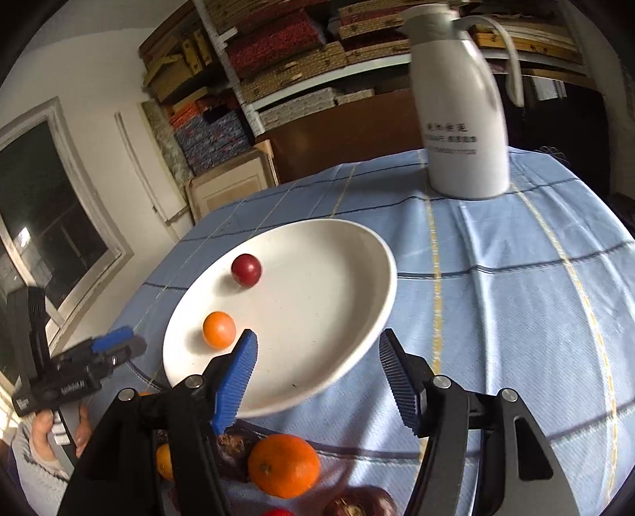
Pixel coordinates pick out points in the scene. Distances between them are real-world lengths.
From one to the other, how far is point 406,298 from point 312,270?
116 mm

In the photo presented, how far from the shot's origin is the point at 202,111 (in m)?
1.237

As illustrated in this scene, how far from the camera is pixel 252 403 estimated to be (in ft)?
0.540

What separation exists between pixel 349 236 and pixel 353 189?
8.57 inches

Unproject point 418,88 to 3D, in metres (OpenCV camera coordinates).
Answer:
(0.145, -0.250, 0.276)

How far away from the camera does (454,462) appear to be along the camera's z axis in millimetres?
37

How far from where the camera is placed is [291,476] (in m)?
0.097

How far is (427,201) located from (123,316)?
0.621m

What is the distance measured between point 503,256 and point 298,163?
1.132 m

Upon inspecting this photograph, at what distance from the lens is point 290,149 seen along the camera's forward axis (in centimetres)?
116.1

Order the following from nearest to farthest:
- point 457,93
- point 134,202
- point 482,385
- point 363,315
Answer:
point 482,385 < point 363,315 < point 457,93 < point 134,202

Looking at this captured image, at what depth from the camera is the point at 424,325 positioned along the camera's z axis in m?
0.185

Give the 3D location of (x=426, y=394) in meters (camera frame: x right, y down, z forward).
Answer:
(0.037, 0.046, 0.068)

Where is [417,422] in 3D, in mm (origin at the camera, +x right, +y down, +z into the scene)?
(32, 52, 61)

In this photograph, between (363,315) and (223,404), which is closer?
(223,404)

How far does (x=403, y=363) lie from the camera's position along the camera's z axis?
0.085 meters

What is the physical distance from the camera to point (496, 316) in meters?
0.159

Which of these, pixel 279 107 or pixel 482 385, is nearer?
pixel 482 385

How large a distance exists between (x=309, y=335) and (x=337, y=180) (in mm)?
411

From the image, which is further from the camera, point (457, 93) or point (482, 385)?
point (457, 93)

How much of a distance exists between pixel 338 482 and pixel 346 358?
0.087 m

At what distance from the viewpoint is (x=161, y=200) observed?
1.289m

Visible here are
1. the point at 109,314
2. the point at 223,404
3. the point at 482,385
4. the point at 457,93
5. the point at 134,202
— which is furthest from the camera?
the point at 134,202
